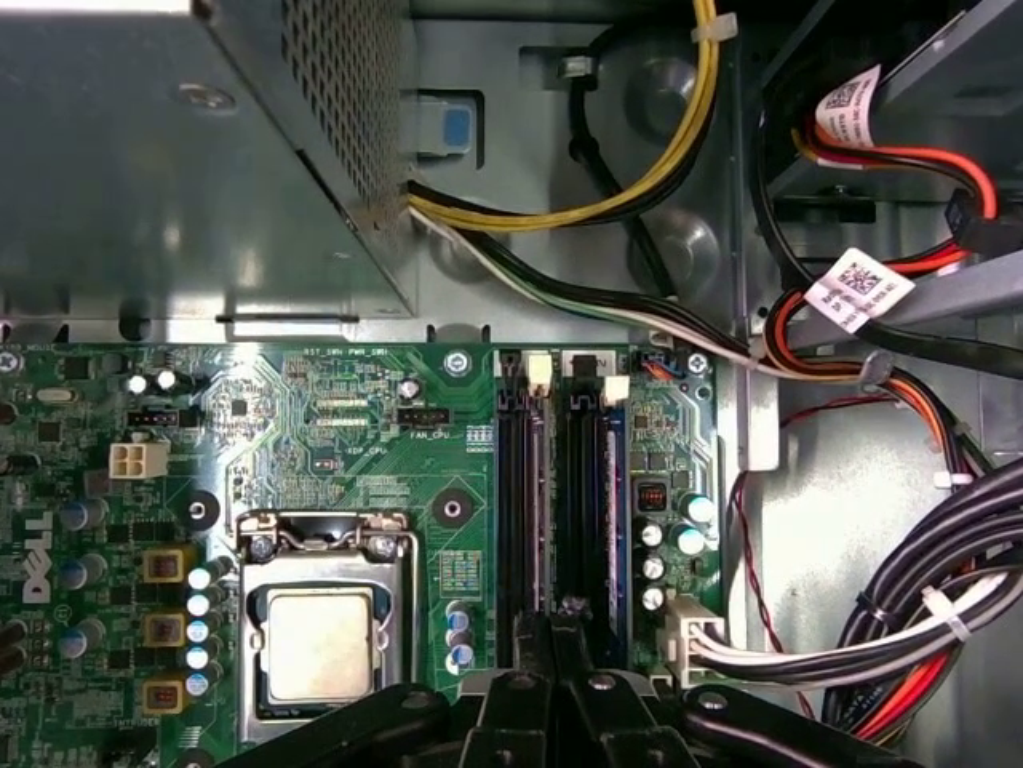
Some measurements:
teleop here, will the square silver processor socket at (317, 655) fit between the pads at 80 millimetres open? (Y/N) Y.
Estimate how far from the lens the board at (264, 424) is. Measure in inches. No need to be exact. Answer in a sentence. From where the picture was taken, the board at (264, 424) is about 7 inches away.
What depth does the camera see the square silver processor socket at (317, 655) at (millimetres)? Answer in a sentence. The z-distance from the camera to the square silver processor socket at (317, 655) is 180 millimetres.
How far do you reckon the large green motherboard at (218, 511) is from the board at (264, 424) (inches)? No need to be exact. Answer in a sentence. The board at (264, 424) lies at a distance from the large green motherboard at (218, 511) of about 1 inch.
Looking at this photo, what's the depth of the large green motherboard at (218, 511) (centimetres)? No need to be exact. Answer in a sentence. Looking through the camera, the large green motherboard at (218, 511) is about 19 centimetres away.
